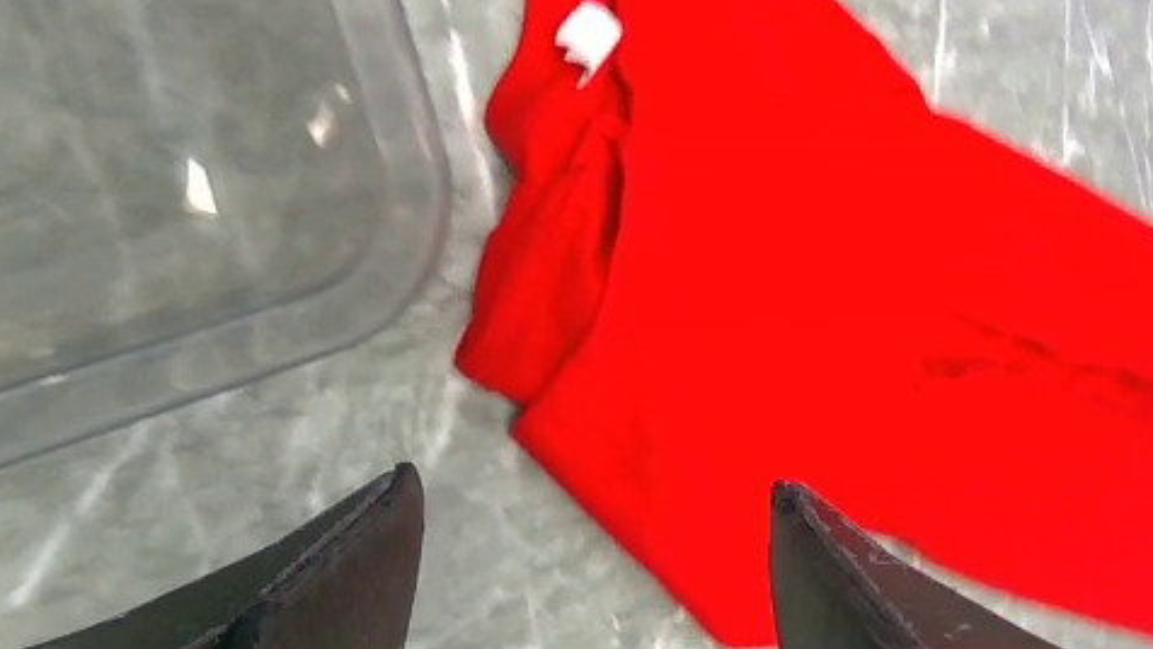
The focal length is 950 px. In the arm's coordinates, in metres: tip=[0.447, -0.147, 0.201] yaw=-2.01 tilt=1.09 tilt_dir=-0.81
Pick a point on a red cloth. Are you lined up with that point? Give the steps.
Red cloth: pixel (766, 270)
Going straight down, the gripper lands at: (283, 481)
Error right in the picture ~ 0.188 m
Error up in the picture ~ 0.091 m
Picture right, in the arm's axes = (cos(yaw), sin(yaw)) = (cos(-2.01), sin(-2.01)) = (-0.425, -0.905)
Picture up, in the arm's axes = (-sin(yaw), cos(yaw)) = (0.905, -0.425)
Move = error right * picture right + error up * picture up = 0.188 * (-0.425, -0.905) + 0.091 * (0.905, -0.425) = (0.002, -0.209) m
Goal = tip + move = (0.447, -0.147) + (0.002, -0.209) = (0.449, -0.356) m
Length of the move = sqrt(0.002**2 + (-0.209)**2) = 0.209 m
Lined up (within 0.02 m)? 0.209 >= 0.02, so no
